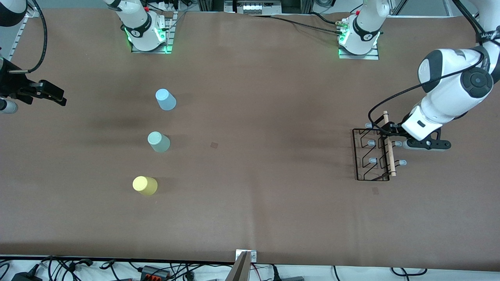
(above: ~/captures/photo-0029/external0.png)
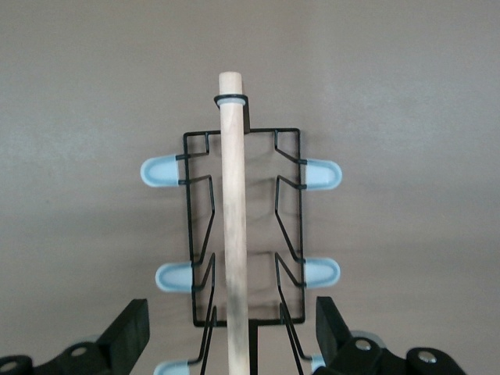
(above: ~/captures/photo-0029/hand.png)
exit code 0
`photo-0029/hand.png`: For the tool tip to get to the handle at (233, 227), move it 0.1 centimetres to the left, 4.1 centimetres up and 1.3 centimetres forward.
